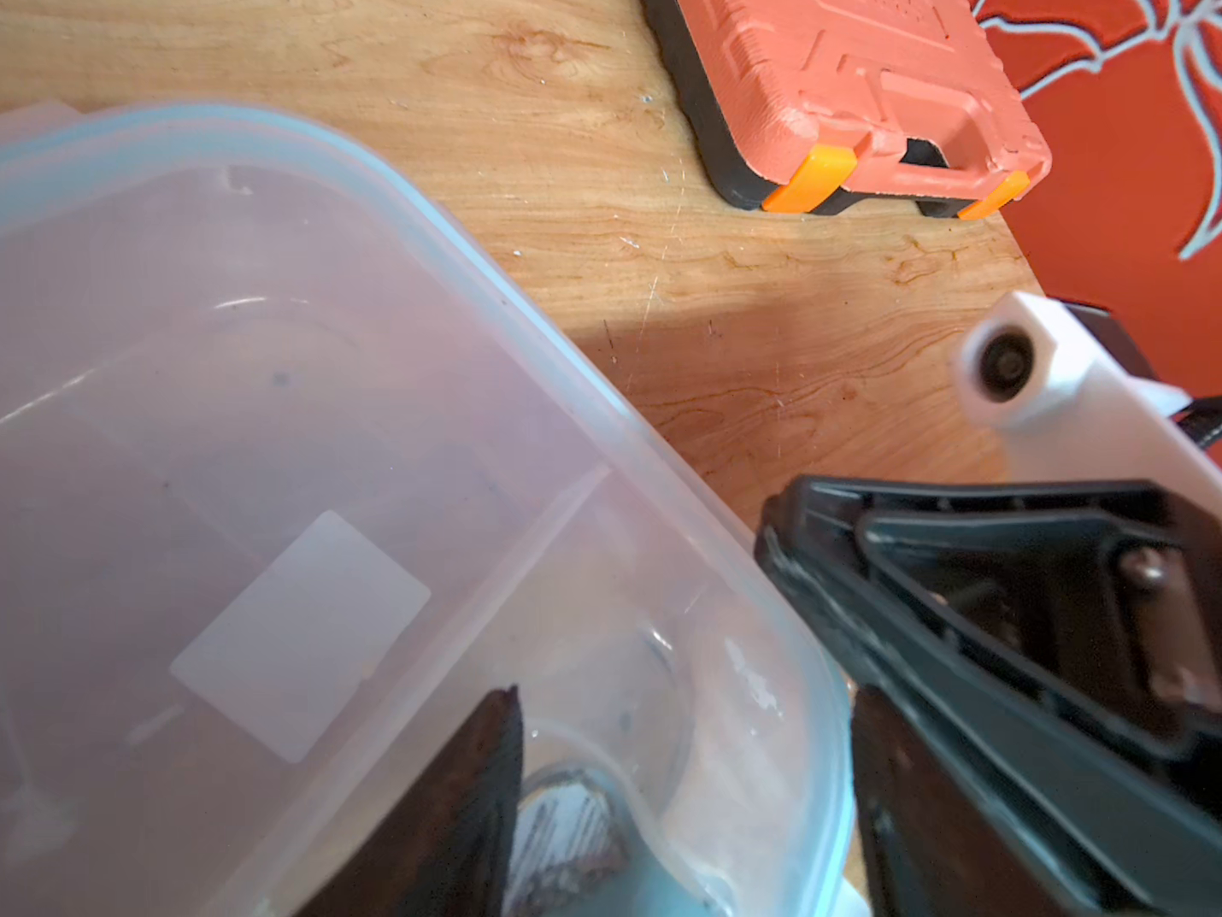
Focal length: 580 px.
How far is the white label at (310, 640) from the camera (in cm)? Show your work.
Real size ≈ 3.5 cm
Opposite edges: (246, 588), (361, 682)
Size in the image = sqrt((361 - 246)^2 + (682 - 588)^2) = 149 px
Distance = focal length * real size / size in the image = 580 * 3.5 / 149 = 13.6 cm
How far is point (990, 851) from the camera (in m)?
0.062
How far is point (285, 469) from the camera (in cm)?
15.1
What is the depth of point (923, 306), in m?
0.343
